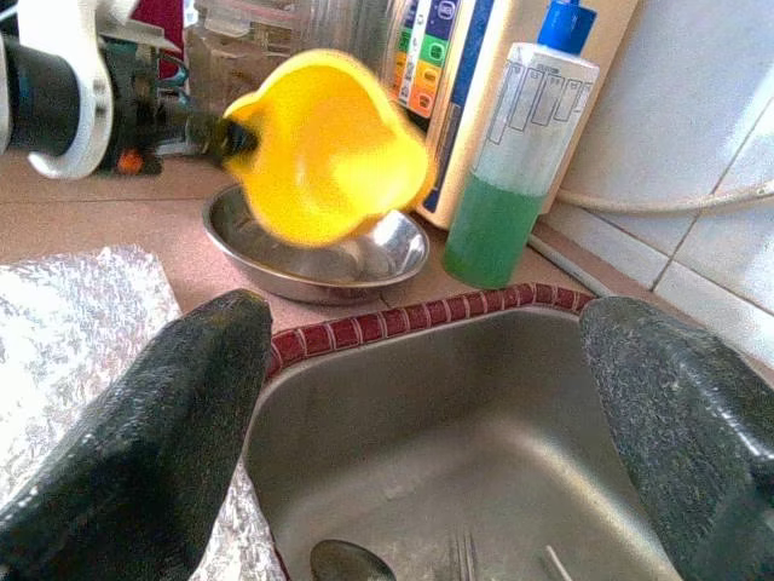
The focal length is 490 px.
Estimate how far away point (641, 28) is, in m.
0.428
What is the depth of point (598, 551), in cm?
38.1
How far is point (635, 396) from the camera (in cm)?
8.0
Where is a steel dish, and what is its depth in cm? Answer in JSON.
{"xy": [317, 260], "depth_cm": 37.0}
